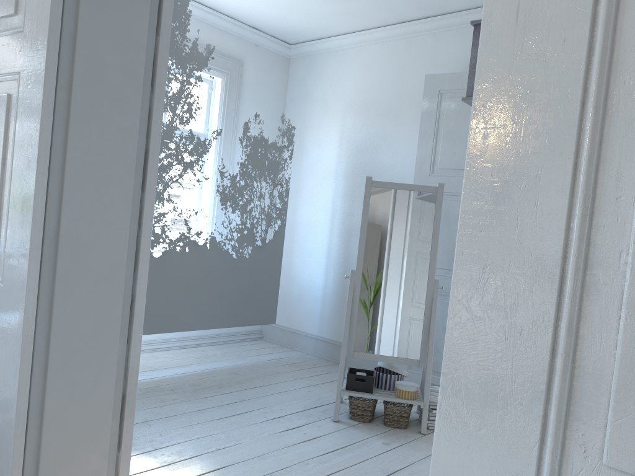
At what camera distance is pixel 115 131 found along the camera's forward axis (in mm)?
1651

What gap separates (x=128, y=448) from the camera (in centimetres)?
180

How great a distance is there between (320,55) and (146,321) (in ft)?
9.35

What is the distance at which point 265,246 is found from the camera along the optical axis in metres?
4.60

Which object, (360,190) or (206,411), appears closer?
(206,411)

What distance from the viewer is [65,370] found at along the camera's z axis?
5.30 ft

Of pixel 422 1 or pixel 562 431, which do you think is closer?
pixel 562 431

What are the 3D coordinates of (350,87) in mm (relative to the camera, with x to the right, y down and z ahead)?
(283, -1396, 4784)

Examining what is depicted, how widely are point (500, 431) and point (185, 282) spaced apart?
363 cm

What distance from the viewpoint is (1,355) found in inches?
61.6

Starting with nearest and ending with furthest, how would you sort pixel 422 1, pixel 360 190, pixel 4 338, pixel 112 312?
1. pixel 4 338
2. pixel 112 312
3. pixel 422 1
4. pixel 360 190

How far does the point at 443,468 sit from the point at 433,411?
2.79 m

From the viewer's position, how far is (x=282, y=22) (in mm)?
4599

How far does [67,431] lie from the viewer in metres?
1.64

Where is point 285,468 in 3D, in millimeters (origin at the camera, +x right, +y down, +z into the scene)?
(-150, 1036, 2585)

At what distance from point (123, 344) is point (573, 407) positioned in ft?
4.91

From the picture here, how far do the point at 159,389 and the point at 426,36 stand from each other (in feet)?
10.7

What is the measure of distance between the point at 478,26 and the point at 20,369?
2018 millimetres

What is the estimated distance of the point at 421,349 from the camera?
336 cm

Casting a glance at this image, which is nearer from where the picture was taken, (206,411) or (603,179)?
(603,179)

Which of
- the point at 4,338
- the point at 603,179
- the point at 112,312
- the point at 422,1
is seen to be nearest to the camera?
the point at 603,179

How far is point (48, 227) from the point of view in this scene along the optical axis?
1.55 m

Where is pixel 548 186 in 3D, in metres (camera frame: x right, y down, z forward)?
(0.24, -0.06, 0.58)
